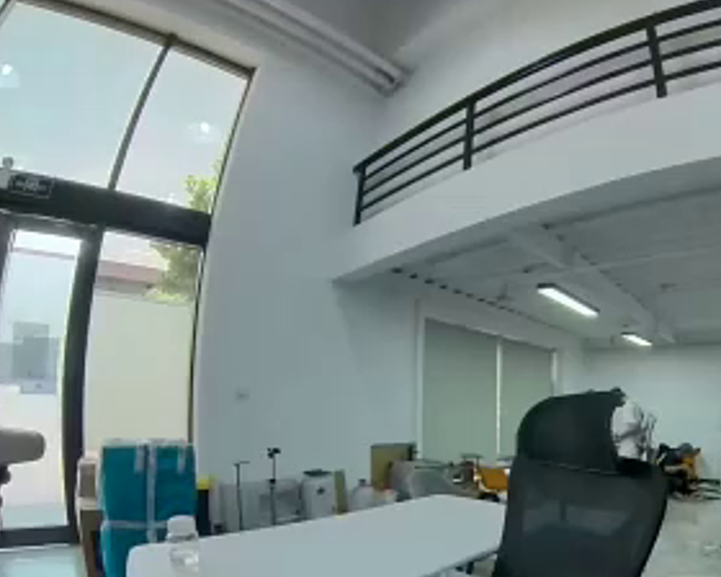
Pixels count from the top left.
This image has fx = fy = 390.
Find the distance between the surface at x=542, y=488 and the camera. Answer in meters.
0.76
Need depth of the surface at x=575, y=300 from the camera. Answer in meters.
3.51
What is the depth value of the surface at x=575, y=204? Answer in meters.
2.08
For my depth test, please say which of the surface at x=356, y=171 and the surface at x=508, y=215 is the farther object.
surface at x=356, y=171
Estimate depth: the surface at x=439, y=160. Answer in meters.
3.41
